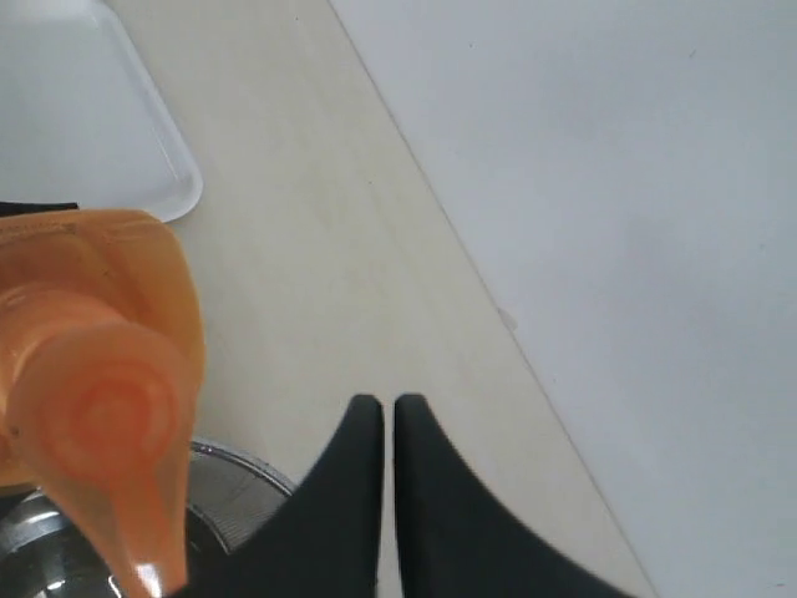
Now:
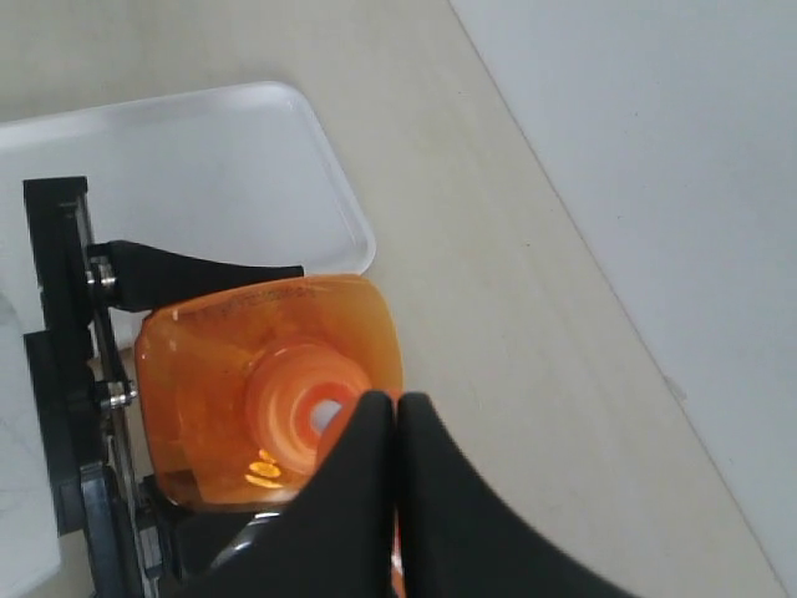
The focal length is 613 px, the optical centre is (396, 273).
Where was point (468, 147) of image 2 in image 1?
[307, 78]
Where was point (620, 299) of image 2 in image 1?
[460, 236]
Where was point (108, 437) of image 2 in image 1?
out of view
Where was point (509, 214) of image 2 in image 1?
[351, 151]
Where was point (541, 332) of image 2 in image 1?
[382, 270]
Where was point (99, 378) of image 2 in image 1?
out of view
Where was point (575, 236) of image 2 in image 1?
[417, 173]
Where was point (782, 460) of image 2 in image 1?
[597, 380]
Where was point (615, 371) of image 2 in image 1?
[453, 306]
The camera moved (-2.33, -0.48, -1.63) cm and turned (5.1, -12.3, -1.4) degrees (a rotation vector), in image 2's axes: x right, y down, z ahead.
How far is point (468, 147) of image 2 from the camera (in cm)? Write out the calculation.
Same point in image 1: (307, 78)
Lens distortion: small
With the camera's turn undone = (307, 78) rotated by (-5.1, 12.3, 1.4) degrees = (444, 137)
Shift in x = 444 − 468 = -24 px
Pixels from centre = 444 − 396 = 48 px
Depth = (focal length × move right − pixels from centre × move ahead) / shift = (613 × (-2.33) − 48 × (-1.63)) / (-24) = (-1428.29 − (-78.24)) / (-24) = -1350.05 / (-24) = 56.3 cm
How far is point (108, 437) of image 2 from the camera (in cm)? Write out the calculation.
Same point in image 1: out of view, so can't triangulate
Depth by eye ≈ 20.4 cm
